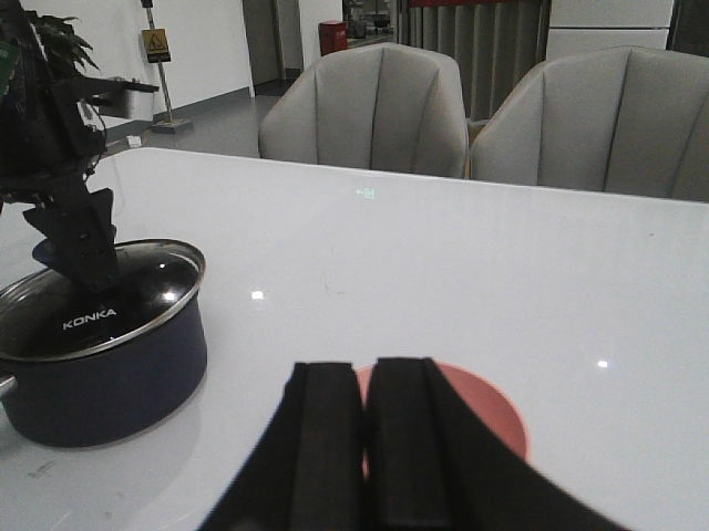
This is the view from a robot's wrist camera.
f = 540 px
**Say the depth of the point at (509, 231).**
approximately 28.4 inches

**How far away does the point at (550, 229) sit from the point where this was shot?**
approximately 28.5 inches

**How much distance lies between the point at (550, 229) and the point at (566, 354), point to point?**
approximately 10.7 inches

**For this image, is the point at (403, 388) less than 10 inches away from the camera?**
yes

